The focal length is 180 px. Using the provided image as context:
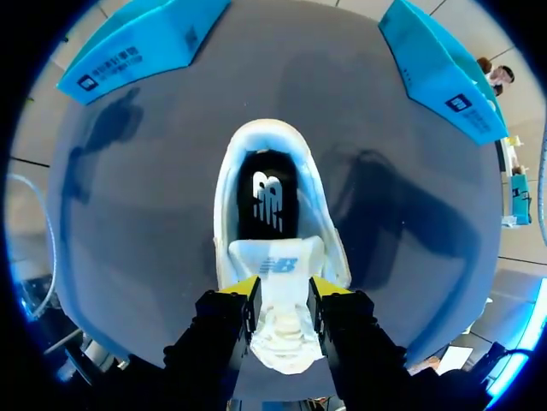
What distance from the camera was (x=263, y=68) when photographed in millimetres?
212

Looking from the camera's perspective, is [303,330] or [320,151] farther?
[320,151]

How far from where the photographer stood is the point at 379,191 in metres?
0.231

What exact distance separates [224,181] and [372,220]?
0.199 metres

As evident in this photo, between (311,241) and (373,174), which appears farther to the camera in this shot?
(373,174)

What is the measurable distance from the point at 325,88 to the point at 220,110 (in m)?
0.157

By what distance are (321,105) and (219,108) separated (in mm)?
144

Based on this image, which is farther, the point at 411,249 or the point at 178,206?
the point at 411,249

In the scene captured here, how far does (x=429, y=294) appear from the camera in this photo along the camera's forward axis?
24.9cm

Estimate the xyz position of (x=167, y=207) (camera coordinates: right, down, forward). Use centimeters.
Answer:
(-15.7, -0.4, 20.2)

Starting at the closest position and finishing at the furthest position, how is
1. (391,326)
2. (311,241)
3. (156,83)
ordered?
(311,241) < (156,83) < (391,326)

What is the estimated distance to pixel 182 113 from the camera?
201 mm

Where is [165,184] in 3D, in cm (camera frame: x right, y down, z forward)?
(-16.2, -3.5, 20.1)

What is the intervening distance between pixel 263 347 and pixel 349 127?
29.0 centimetres

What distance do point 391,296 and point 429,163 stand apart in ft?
0.803

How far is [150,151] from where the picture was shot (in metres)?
0.197

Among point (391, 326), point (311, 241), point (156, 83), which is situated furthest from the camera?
point (391, 326)

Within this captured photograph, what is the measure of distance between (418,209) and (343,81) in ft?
0.796

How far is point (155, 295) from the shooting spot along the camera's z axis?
7.81 inches

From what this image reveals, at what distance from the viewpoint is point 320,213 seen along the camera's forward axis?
135mm

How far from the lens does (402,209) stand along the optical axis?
0.236 metres

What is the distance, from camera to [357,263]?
229 millimetres

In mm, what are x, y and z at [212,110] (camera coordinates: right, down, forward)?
(-101, -139, 206)
